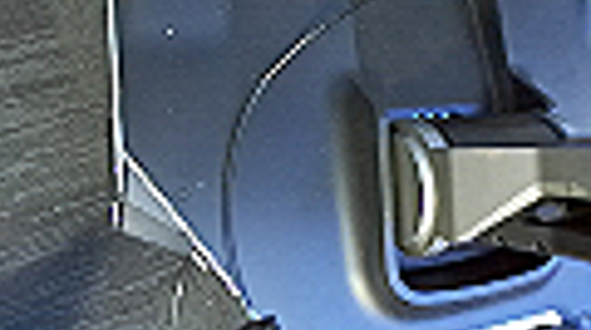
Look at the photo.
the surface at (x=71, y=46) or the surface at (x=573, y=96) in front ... surface at (x=573, y=96)
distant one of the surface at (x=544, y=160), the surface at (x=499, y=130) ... surface at (x=499, y=130)
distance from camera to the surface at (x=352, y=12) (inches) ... 18.4
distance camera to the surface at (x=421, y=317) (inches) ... 17.4
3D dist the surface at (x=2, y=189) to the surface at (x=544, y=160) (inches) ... 26.5
